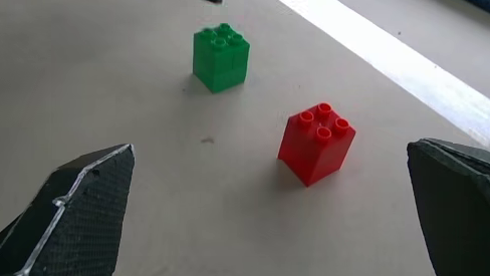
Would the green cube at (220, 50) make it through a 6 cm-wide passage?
yep

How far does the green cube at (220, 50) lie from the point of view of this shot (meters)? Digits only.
0.271

